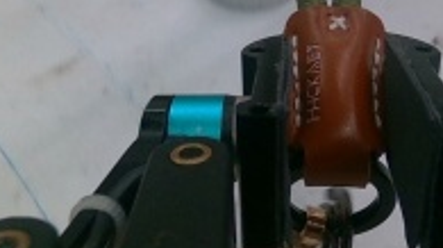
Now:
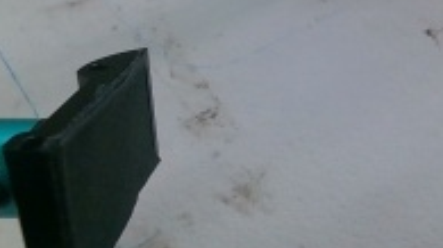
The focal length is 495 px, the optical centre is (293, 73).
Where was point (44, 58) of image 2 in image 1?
[38, 137]
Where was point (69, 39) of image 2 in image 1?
[61, 111]
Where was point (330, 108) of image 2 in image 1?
hidden
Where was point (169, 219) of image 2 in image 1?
out of view
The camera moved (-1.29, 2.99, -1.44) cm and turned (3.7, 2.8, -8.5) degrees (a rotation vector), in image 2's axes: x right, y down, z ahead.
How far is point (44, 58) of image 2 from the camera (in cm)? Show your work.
Match in image 1: (38, 137)
Lens distortion: small
Without the rotation = (38, 137) rotated by (-3.7, -2.8, 8.5) degrees = (-5, 130)
Shift in y = 130 - 58 = 72 px
Pixels from centre = 130 - 73 = 57 px
Depth = (focal length * move down - pixels from centre * move ahead) / shift = (495 * 2.99 - 57 * (-1.44)) / 72 = (1480.05 - (-82.08)) / 72 = 1562.13 / 72 = 21.7 cm
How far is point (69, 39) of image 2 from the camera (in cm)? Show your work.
Match in image 1: (61, 111)
Lens distortion: small
Without the rotation = (61, 111) rotated by (-3.7, -2.8, 8.5) degrees = (24, 107)
Shift in y = 107 - 39 = 68 px
Pixels from centre = 107 - 73 = 34 px
Depth = (focal length * move down - pixels from centre * move ahead) / shift = (495 * 2.99 - 34 * (-1.44)) / 68 = (1480.05 - (-48.96)) / 68 = 1529.01 / 68 = 22.5 cm
